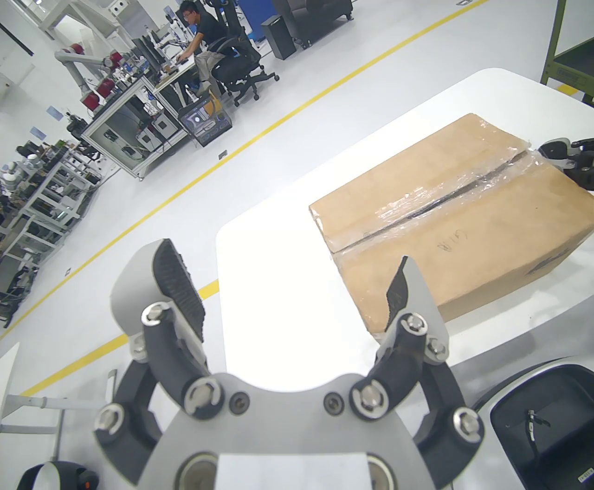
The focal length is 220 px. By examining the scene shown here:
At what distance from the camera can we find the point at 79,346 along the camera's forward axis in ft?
6.36

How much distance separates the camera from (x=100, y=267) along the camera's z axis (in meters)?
2.52

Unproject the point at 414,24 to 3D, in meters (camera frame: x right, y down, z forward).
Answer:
(1.313, -2.345, 2.114)

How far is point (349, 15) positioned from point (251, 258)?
13.201 ft

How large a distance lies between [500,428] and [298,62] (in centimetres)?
383.3

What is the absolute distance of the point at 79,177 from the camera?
160.00 inches

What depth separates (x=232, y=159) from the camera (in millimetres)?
2298

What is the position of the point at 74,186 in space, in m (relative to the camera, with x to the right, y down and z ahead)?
(-4.160, -1.189, 4.027)

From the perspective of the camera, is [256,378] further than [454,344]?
Yes

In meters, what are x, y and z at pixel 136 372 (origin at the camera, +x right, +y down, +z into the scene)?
(-0.055, 0.045, 0.076)

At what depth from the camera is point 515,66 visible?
4.185 feet

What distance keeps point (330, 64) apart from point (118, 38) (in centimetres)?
374.8

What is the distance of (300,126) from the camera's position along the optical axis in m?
2.03

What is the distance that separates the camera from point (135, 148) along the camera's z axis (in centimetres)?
305.1

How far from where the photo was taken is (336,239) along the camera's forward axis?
35.1 centimetres

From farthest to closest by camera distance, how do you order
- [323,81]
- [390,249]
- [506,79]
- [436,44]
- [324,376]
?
[323,81]
[436,44]
[506,79]
[324,376]
[390,249]

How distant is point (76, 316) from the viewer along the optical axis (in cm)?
224.2

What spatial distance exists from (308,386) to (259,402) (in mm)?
417

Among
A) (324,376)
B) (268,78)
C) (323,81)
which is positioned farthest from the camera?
(268,78)

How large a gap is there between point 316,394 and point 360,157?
0.68m

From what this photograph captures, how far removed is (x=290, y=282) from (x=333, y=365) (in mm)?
204

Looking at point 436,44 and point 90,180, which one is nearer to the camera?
point 436,44
